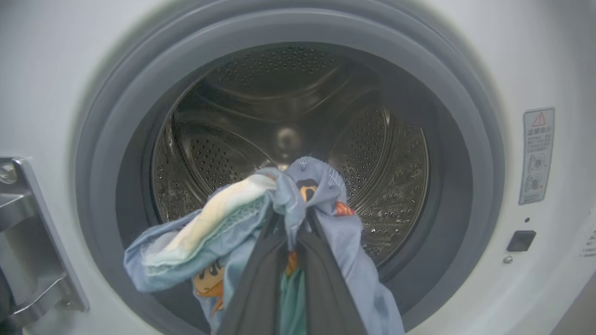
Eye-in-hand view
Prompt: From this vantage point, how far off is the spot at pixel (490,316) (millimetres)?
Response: 204 millimetres

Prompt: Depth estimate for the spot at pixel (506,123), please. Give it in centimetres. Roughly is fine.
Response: 14 centimetres

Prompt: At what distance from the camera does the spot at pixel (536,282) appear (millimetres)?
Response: 188 millimetres

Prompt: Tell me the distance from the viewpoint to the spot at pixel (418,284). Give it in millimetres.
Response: 210 millimetres

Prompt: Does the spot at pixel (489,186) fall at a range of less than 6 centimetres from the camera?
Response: no

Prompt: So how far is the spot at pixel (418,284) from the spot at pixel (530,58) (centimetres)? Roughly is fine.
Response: 19 centimetres

